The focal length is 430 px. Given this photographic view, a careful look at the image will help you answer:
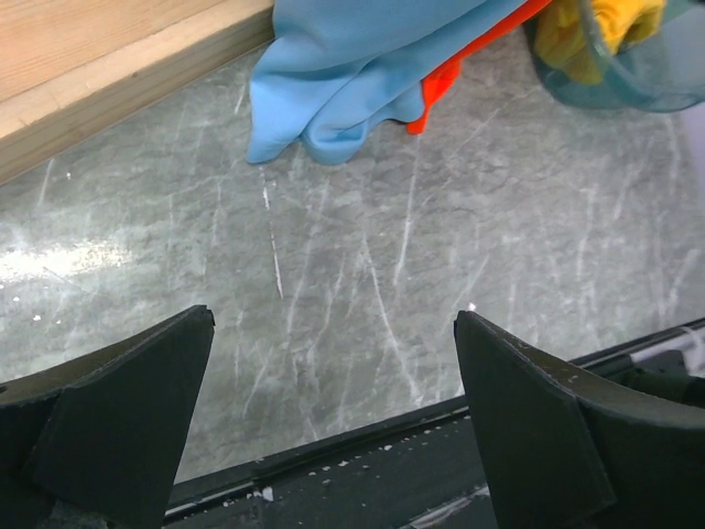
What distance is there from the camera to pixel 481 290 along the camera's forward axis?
0.397m

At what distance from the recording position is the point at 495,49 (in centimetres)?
44.9

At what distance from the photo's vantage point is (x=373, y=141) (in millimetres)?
369

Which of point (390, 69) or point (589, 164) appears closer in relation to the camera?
point (390, 69)

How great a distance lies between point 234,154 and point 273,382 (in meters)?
0.168

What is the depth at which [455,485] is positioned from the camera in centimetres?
35.3

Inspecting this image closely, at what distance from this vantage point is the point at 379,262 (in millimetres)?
356

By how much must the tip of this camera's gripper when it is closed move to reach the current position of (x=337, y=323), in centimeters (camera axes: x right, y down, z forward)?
(-0.4, 2.6, 18.4)

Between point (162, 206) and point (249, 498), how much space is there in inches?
8.10

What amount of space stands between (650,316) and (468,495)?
12.55 inches

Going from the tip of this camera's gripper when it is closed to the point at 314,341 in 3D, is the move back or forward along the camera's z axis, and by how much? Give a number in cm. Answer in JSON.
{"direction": "forward", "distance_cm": 17.4}

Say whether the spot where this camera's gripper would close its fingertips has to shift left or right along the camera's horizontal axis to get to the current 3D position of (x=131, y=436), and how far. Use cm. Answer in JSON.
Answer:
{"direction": "left", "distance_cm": 4.3}

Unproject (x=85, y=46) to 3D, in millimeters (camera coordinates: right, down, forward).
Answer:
(-174, -144, 279)

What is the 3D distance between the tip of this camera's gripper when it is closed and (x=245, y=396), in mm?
178

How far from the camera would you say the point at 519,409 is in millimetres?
96

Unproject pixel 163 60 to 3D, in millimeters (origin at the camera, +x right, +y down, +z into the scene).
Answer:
(-112, -123, 254)

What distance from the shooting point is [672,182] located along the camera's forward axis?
55.7cm

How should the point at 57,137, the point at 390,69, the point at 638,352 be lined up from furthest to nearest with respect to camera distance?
the point at 638,352 → the point at 390,69 → the point at 57,137

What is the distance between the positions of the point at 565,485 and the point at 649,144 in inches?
24.24

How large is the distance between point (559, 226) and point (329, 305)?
275 mm

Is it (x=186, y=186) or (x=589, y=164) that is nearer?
(x=186, y=186)

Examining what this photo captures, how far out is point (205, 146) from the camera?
12.14 inches

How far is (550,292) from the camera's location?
0.434 meters

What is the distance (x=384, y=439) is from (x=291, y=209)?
0.192 meters

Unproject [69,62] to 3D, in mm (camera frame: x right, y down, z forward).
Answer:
(-181, -132, 274)

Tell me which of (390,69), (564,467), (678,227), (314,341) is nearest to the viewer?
(564,467)
